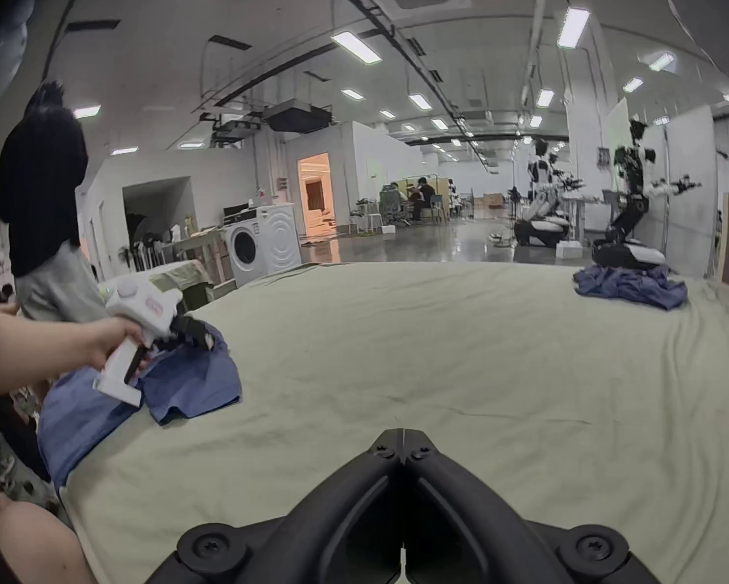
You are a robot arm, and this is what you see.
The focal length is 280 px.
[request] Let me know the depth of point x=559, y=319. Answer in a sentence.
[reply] The depth is 453 millimetres.
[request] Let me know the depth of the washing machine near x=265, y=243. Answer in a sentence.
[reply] The depth is 2725 millimetres.
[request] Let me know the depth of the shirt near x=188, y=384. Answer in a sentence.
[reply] The depth is 374 millimetres.
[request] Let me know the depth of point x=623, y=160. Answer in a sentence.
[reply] The depth is 1546 millimetres.
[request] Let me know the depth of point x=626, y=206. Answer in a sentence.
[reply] The depth is 1643 millimetres.
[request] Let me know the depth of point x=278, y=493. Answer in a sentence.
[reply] The depth is 209 millimetres.
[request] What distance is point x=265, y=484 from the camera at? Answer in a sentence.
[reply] It's roughly 221 millimetres from the lens.
